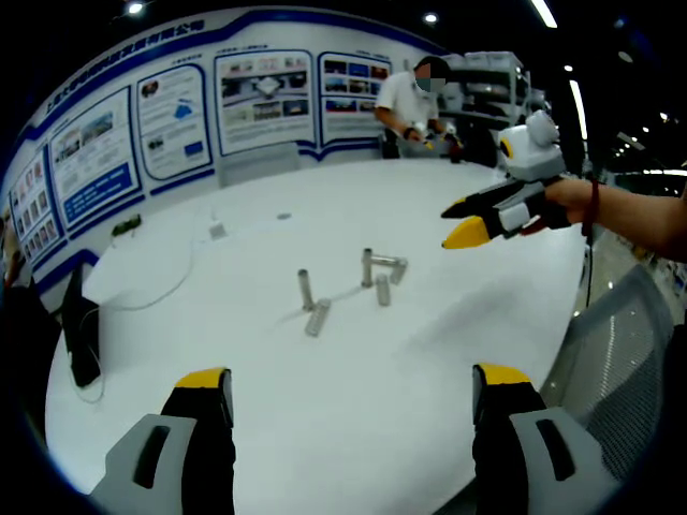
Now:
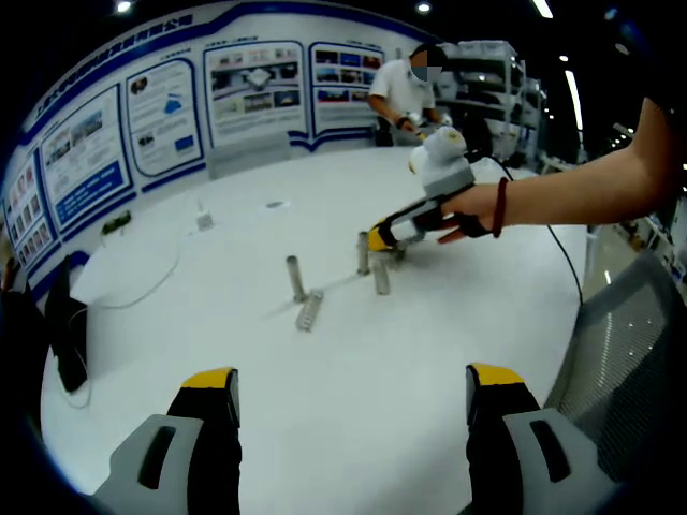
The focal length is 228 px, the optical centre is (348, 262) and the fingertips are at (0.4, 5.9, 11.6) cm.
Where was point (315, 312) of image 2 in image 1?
[322, 320]
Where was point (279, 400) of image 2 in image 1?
[286, 399]
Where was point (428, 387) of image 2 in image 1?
[429, 390]
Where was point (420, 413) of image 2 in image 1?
[421, 413]
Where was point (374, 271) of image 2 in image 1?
[376, 284]
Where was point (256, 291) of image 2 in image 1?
[267, 299]
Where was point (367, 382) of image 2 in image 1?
[369, 383]
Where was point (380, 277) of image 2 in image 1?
[382, 289]
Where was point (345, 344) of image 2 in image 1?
[349, 350]
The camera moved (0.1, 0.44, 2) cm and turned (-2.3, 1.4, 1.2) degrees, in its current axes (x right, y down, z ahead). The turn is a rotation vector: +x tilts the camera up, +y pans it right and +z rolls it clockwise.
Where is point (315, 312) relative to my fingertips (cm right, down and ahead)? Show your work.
Same point in image 1: (322, 320)
Lens distortion: small
Without the rotation = (322, 320) rotated by (2.3, -1.4, -1.2) degrees = (318, 311)
Disparity in x = 318 - 315 = 3 px, too small to triangulate
Estimated depth ~ 24.5 cm
Right of the camera = (x - centre x) * depth / focal length = (315 - 348) * 24.5 / 228 = -3.5 cm
Down from the camera = (y - centre y) * depth / focal length = (312 - 262) * 24.5 / 228 = 5.4 cm
Offset = (right, down, depth) - fingertips = (-3.5, 5.4, 24.5) - (0.4, 5.9, 11.6) = (-3.9, -0.5, 12.9) cm
Would closing now pinch that exact spot? no
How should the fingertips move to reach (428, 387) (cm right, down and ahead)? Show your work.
Same point in image 1: (429, 390)
Lens distortion: too large to triangulate
Estimated depth ~ 16.7 cm
Right of the camera ~ 7.0 cm
Down from the camera ~ 10.8 cm
Offset = (right, down, depth) - fingertips = (7.0, 10.8, 16.7) - (0.4, 5.9, 11.6) = (6.6, 4.9, 5.1) cm
Would closing now pinch that exact spot? no
